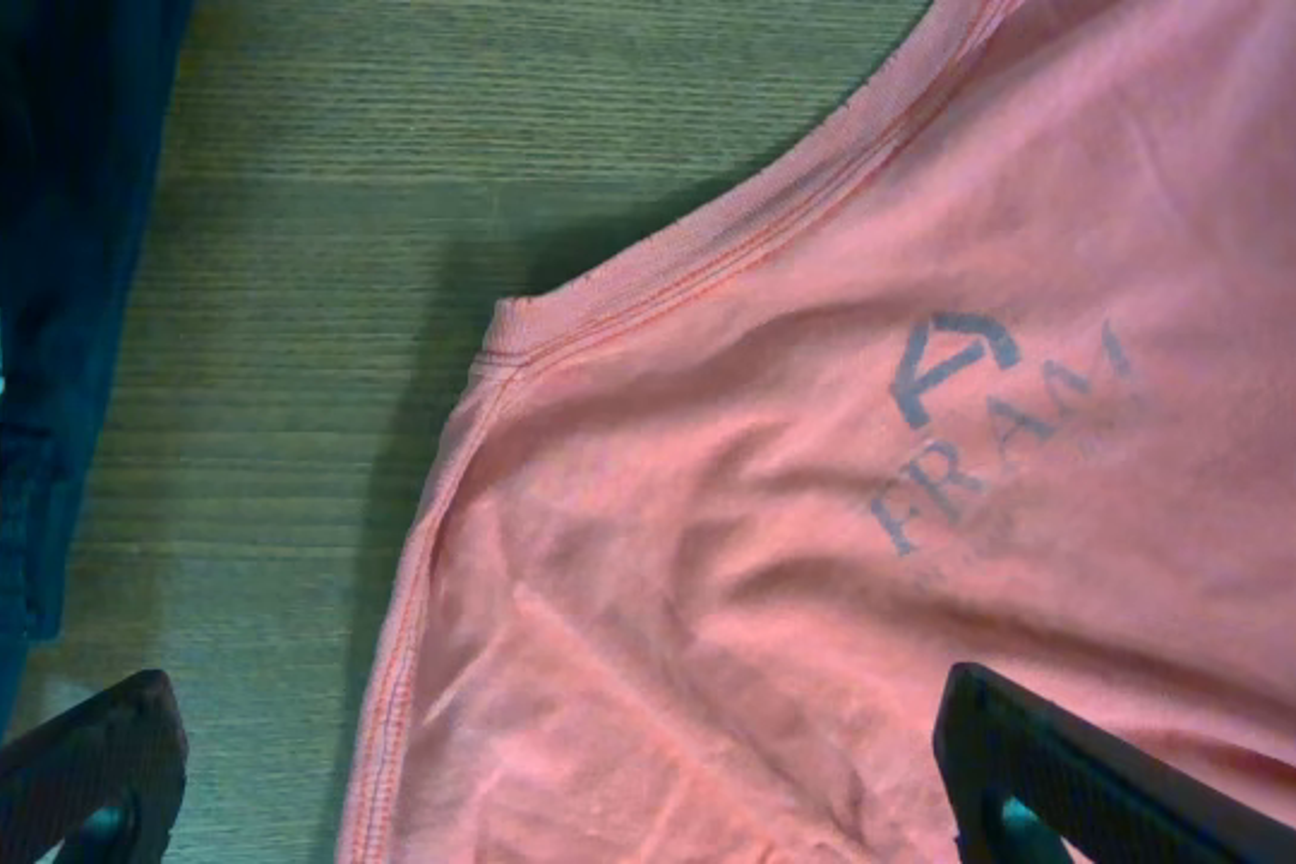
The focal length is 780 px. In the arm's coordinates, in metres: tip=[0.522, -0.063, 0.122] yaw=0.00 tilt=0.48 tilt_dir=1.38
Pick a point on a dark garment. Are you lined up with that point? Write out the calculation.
Dark garment: pixel (61, 61)
Going straight down, the gripper lands at: (518, 560)
Gap right in the picture ~ -0.104 m
Gap up in the picture ~ 0.116 m
Picture right, in the arm's axes = (cos(yaw), sin(yaw)) = (cos(0.00), sin(0.00)) = (1.000, 0.000)
Picture up, in the arm's axes = (-sin(yaw), cos(yaw)) = (0.000, 1.000)
Move = gap right * picture right + gap up * picture up = -0.104 * (1.000, 0.000) + 0.116 * (0.000, 1.000) = (-0.104, 0.116) m
Goal = tip + move = (0.522, -0.063) + (-0.104, 0.116) = (0.418, 0.053) m
Distance to move = sqrt((-0.104)**2 + 0.116**2) = 0.156 m
Lined up (within 0.02 m)? 0.156 >= 0.02, so no
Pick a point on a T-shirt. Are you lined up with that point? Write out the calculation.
T-shirt: pixel (903, 433)
Going straight down, the gripper lands at: (518, 560)
Gap right in the picture ~ 0.114 m
Gap up in the picture ~ 0.036 m
Picture right, in the arm's axes = (cos(yaw), sin(yaw)) = (cos(0.00), sin(0.00)) = (1.000, 0.000)
Picture up, in the arm's axes = (-sin(yaw), cos(yaw)) = (0.000, 1.000)
Move = gap right * picture right + gap up * picture up = 0.114 * (1.000, 0.000) + 0.036 * (0.000, 1.000) = (0.114, 0.036) m
Goal = tip + move = (0.522, -0.063) + (0.114, 0.036) = (0.636, -0.027) m
Distance to move = sqrt(0.114**2 + 0.036**2) = 0.120 m
Lined up (within 0.02 m)? 0.120 >= 0.02, so no
